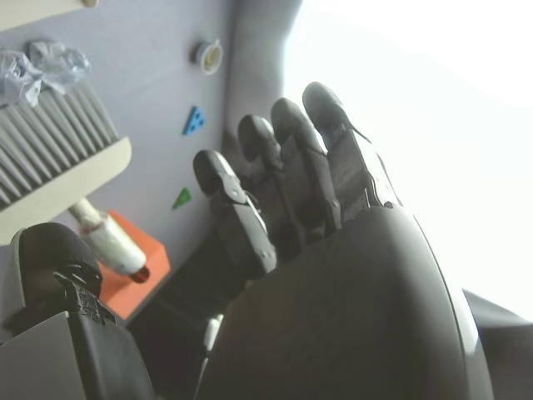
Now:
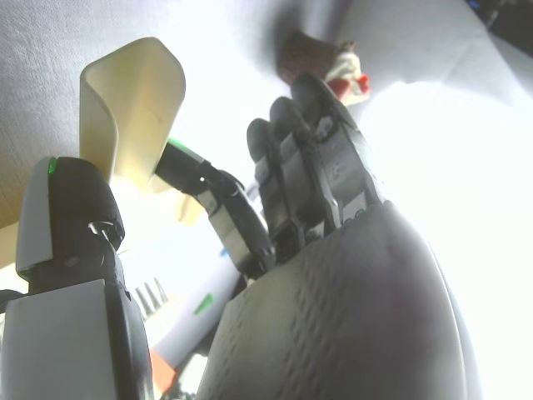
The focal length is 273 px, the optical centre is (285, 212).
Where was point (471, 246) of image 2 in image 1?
[424, 80]
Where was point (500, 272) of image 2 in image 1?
[453, 104]
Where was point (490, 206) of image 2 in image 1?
[435, 19]
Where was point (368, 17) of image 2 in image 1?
out of view
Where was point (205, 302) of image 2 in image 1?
[182, 199]
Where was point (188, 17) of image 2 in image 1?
out of view
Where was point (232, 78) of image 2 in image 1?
out of view
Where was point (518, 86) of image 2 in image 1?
out of view
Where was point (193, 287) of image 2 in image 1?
[160, 166]
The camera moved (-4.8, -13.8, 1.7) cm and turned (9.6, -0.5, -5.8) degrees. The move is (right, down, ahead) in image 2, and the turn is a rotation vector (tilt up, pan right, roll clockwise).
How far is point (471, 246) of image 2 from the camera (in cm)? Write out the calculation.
Match in image 1: (424, 80)
Lens distortion: small
Corrected for the turn = (424, 80) rotated by (-9.6, 0.5, 5.8) degrees = (428, 146)
Parallax in y = 146 − 246 = -100 px
Pixels from centre = 146 − 212 = -66 px
Depth = (focal length × move down − pixels from centre × move ahead) ÷ parallax = (273 × (-13.8) − (-66) × 1.7) ÷ (-100) = (-3767.4 − (-112.2)) ÷ (-100) = -3655.2 ÷ (-100) = 36.6 cm
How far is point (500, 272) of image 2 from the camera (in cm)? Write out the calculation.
Match in image 1: (453, 104)
Lens distortion: small
Corrected for the turn = (453, 104) rotated by (-9.6, 0.5, 5.8) degrees = (456, 170)
Parallax in y = 170 − 272 = -102 px
Pixels from centre = 170 − 212 = -42 px
Depth = (focal length × move down − pixels from centre × move ahead) ÷ parallax = (273 × (-13.8) − (-42) × 1.7) ÷ (-102) = (-3767.4 − (-71.4)) ÷ (-102) = -3696 ÷ (-102) = 36.2 cm
